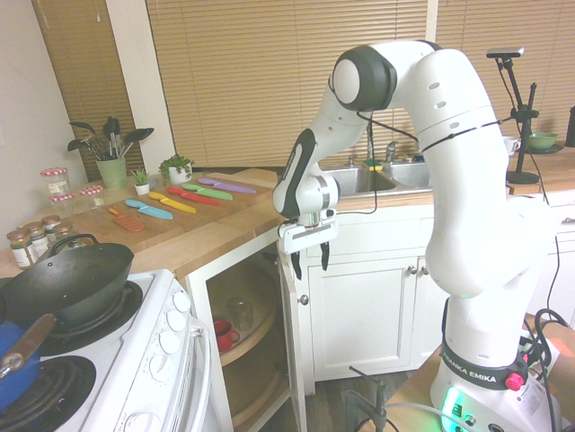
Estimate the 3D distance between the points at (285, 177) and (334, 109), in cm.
21.6
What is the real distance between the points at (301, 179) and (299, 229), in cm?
23.2
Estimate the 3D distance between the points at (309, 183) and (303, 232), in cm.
18.9
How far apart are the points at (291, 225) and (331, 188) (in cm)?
18.2
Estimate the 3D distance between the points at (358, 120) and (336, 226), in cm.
43.4
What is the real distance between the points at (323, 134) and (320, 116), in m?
0.040
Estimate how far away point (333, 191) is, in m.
0.917
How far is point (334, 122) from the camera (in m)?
0.731
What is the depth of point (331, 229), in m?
1.089
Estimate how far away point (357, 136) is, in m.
0.756
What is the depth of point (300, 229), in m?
1.031
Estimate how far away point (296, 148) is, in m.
0.809
